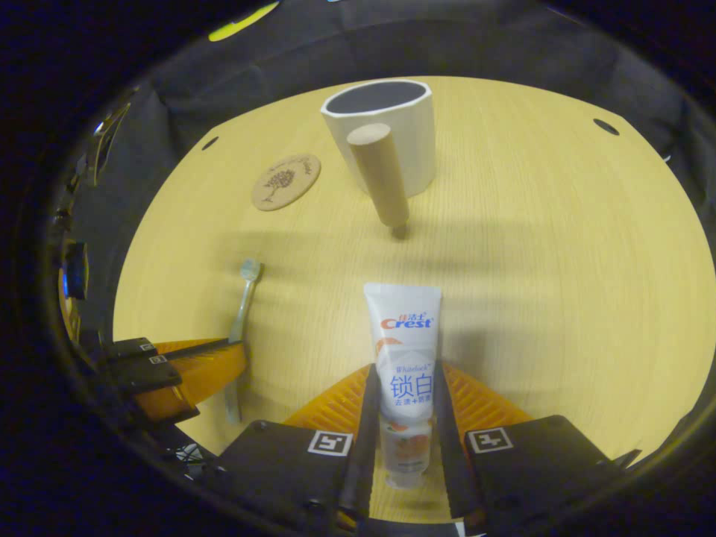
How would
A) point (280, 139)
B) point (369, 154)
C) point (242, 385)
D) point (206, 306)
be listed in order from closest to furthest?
point (369, 154)
point (242, 385)
point (206, 306)
point (280, 139)

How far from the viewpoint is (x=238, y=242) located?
0.786 ft

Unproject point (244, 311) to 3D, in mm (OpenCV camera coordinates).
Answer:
(-105, 42, 199)

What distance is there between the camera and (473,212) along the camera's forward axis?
6.75 inches

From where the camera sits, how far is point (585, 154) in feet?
0.512

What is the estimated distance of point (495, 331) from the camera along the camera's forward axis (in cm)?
13.3

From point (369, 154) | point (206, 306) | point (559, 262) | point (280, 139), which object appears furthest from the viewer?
point (280, 139)

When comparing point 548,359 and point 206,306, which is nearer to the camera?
point 548,359

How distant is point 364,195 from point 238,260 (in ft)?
0.478

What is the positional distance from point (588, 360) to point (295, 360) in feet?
0.723

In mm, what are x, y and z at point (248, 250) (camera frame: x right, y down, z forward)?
(-113, -20, 228)

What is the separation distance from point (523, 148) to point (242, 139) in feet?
1.575

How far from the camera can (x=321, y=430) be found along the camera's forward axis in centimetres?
7.2

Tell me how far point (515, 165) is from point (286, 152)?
11.06 inches

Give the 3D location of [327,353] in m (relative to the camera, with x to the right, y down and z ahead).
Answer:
(-0.024, 0.068, 0.164)

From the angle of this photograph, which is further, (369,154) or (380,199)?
(380,199)

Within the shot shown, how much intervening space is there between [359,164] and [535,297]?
14.8cm

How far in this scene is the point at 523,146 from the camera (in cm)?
18.4

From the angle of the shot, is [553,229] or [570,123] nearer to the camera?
[553,229]

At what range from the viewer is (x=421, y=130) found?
0.435 feet

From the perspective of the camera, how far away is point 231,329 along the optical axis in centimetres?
19.7

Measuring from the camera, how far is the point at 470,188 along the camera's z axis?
18.1cm

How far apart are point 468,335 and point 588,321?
0.096 meters
